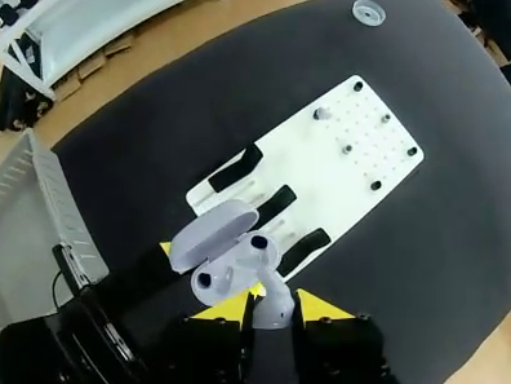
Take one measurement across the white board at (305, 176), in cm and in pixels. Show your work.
Real size ≈ 15.6 cm
Edge pixels: (271, 132), (346, 231)
Size in the image = sqrt((346 - 271)^2 + (231 - 132)^2) = 124 px
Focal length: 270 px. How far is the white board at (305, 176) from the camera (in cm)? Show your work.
Distance = focal length * real size / size in the image = 270 * 15.6 / 124 = 34.0 cm
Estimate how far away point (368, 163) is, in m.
0.348
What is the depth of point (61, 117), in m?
1.057
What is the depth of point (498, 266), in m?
0.351
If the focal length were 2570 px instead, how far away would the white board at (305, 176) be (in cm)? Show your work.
Distance = focal length * real size / size in the image = 2570 * 15.6 / 124 = 323.3 cm
